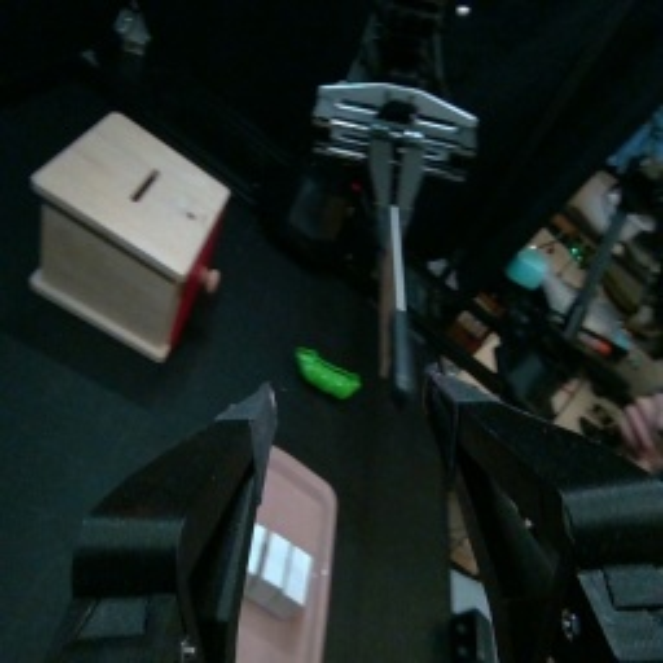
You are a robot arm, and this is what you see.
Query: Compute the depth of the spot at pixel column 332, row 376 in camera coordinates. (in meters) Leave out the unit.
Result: 0.559
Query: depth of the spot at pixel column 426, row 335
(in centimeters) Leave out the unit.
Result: 78.0
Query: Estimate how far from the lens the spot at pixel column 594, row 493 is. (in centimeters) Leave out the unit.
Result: 7.3
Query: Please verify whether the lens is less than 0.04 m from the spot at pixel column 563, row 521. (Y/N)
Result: N
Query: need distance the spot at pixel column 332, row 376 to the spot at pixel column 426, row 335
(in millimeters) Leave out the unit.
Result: 288
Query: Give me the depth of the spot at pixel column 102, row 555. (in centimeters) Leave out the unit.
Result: 6.9
